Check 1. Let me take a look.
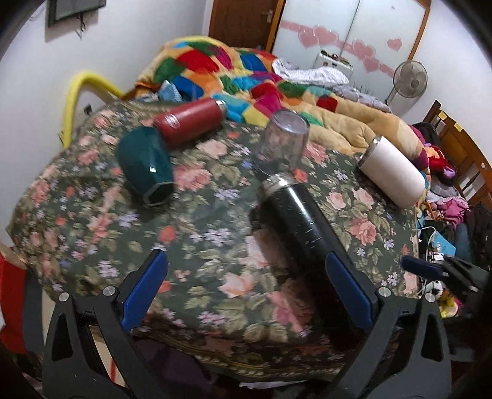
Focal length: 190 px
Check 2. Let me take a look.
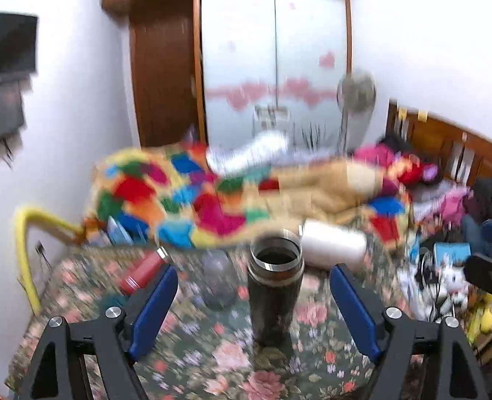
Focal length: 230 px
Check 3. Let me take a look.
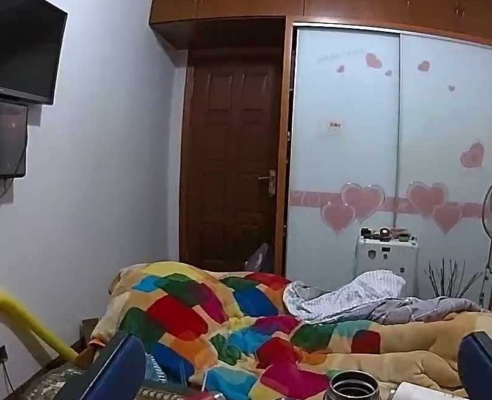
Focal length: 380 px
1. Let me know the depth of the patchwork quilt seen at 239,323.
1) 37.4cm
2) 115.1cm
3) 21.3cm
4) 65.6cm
2)
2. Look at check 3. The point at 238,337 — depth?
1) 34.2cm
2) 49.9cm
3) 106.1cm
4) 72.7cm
3)
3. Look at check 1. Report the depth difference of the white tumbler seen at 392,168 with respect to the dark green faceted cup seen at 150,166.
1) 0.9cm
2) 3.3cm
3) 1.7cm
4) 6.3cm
4)
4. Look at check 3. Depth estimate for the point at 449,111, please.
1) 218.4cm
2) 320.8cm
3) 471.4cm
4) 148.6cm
1)
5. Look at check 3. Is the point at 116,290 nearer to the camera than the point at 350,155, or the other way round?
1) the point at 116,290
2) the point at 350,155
1)
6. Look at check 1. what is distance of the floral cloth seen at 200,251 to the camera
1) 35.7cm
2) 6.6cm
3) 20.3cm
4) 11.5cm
3)
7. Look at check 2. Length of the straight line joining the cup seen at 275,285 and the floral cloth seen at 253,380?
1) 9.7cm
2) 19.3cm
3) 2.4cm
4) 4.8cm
2)
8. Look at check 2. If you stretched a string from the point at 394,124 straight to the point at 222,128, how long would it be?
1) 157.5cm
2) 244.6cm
1)
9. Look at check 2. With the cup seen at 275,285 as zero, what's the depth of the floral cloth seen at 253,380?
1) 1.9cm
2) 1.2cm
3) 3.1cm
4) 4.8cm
4)
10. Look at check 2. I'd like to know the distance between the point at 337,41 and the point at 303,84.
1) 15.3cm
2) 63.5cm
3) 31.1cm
2)
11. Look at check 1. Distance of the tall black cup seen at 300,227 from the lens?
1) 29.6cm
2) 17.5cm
2)
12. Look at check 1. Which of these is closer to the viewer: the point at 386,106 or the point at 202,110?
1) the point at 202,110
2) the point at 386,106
1)
